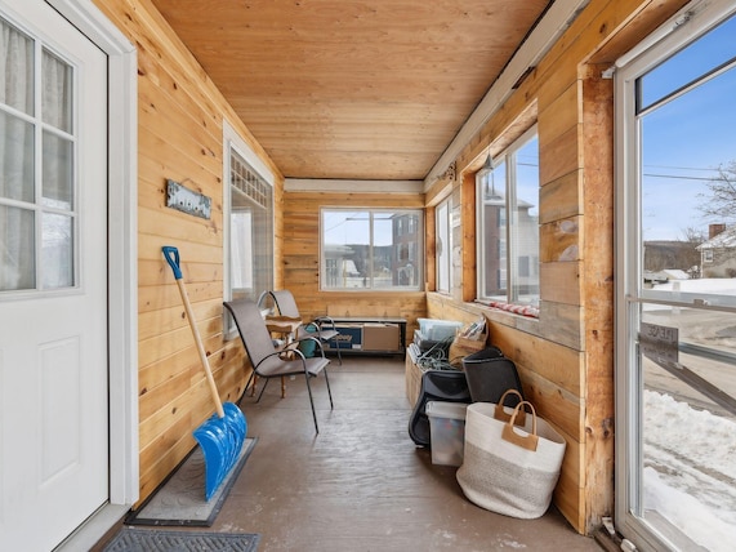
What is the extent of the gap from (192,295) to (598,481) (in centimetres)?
230

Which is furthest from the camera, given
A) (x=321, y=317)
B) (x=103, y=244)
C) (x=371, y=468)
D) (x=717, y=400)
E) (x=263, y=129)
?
(x=321, y=317)

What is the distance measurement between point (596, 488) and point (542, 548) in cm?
35

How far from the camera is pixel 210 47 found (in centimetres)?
204

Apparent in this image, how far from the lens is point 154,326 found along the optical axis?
174cm

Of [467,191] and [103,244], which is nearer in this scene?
[103,244]

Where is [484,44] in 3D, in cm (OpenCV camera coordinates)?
(66, -132, 204)

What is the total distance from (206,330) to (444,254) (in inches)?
124

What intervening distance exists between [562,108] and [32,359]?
7.86 ft

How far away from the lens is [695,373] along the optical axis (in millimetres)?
1267

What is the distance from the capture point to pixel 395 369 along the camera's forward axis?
4.25 meters

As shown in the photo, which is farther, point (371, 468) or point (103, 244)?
point (371, 468)

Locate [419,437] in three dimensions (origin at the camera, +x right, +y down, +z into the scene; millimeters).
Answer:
(326, 1037, 2284)

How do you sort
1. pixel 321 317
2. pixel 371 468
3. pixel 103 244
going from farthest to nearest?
pixel 321 317, pixel 371 468, pixel 103 244

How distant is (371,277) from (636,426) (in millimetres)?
3961

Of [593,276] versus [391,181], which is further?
[391,181]

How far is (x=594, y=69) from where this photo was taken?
1572 millimetres

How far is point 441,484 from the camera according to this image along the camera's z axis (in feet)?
6.28

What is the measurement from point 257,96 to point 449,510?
2904 millimetres

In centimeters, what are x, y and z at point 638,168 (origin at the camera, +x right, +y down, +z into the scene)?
(110, -44, 149)

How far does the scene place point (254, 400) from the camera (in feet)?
10.2

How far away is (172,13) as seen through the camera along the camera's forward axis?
5.77ft

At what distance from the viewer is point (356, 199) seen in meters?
5.12
